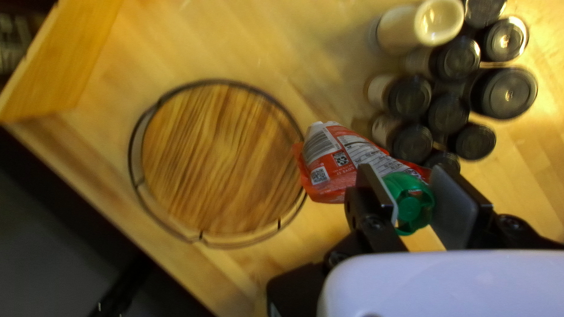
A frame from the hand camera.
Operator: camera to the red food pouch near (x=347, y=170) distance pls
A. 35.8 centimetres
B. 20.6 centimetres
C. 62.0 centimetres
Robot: B. 20.6 centimetres
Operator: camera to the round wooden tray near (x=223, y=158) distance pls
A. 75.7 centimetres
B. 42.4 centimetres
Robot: B. 42.4 centimetres
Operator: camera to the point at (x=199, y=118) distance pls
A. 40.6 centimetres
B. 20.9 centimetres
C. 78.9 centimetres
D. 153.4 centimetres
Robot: A. 40.6 centimetres
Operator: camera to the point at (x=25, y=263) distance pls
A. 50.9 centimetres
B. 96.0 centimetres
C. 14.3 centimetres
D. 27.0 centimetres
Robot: A. 50.9 centimetres
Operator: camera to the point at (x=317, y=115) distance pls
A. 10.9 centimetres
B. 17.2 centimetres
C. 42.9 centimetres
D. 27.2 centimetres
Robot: C. 42.9 centimetres
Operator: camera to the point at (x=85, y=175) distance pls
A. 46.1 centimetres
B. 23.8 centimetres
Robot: A. 46.1 centimetres
